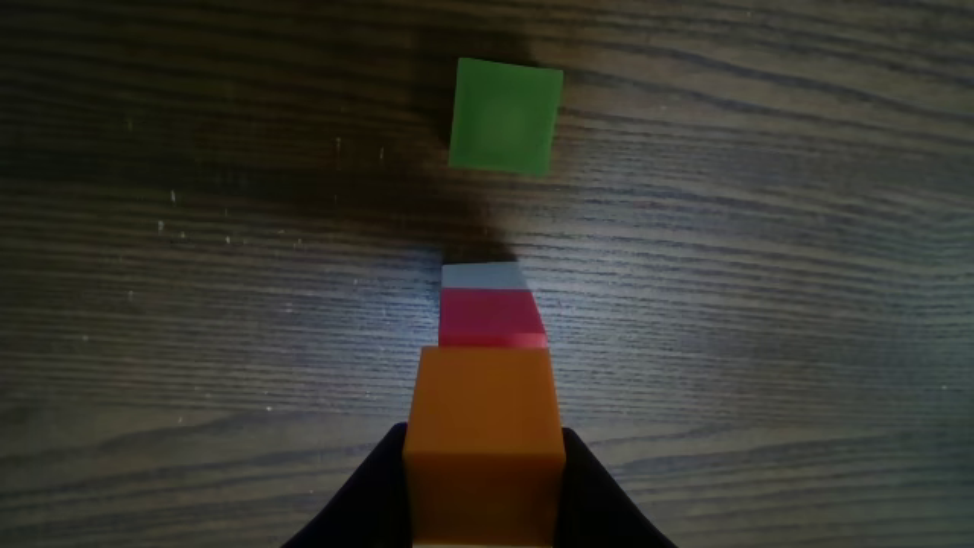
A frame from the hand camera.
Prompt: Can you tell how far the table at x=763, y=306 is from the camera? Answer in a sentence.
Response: It's roughly 17.5cm from the lens.

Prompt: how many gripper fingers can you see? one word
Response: two

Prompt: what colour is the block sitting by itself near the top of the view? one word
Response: green

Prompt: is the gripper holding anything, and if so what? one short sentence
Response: It's holding an orange block between its black fingers.

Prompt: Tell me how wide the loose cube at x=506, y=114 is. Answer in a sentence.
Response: My estimate is 2.5cm.

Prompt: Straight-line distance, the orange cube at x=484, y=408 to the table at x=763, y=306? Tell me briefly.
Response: Somewhere around 13.5cm.

